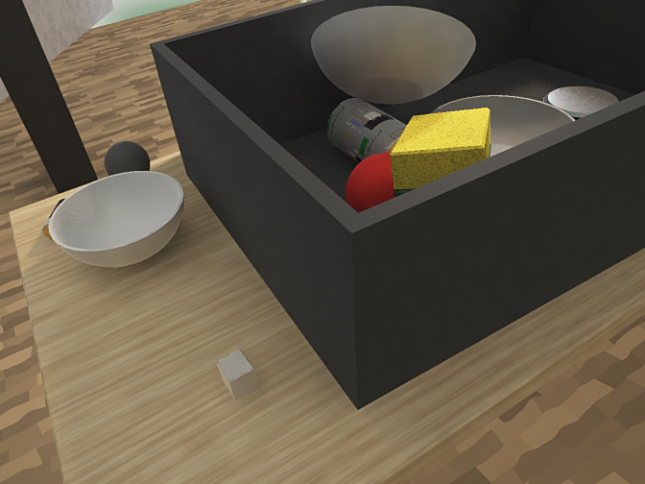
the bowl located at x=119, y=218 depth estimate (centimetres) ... 55.3
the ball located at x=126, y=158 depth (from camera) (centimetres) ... 58.7
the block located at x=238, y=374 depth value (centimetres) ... 36.4
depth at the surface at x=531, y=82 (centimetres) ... 76.1
